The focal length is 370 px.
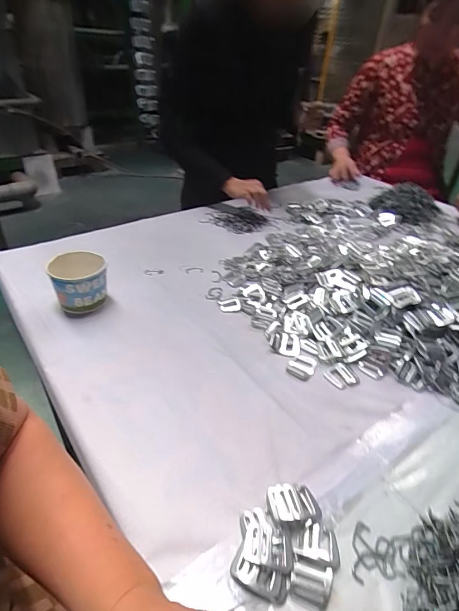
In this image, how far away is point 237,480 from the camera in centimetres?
40.2

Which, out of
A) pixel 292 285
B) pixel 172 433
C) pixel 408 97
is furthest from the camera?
pixel 408 97

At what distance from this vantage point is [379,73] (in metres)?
1.217

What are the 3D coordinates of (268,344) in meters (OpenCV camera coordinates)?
(0.063, 0.062, 0.583)

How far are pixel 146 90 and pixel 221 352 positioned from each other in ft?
4.494

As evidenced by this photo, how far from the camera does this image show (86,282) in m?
0.587

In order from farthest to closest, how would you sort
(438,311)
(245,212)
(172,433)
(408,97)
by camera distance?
(408,97) > (245,212) > (438,311) > (172,433)

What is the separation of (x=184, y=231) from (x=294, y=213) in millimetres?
319

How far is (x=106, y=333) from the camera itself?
595 mm

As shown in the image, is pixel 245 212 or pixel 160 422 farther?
pixel 245 212

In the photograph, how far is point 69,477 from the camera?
29.5 cm

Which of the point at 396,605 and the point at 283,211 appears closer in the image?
the point at 396,605

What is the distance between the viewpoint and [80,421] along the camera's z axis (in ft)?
1.475

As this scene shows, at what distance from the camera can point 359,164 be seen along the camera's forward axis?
1.389 meters

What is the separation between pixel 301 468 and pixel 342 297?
31.7cm

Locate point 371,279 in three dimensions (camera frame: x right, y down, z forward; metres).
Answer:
(0.244, -0.045, 0.627)

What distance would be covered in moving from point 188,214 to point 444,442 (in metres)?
0.766

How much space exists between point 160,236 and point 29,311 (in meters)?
0.357

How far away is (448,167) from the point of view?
1.916 m

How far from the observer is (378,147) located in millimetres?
1351

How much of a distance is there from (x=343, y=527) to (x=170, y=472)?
0.625ft

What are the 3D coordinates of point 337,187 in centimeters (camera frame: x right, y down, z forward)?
(35.5, -39.0, 120.8)
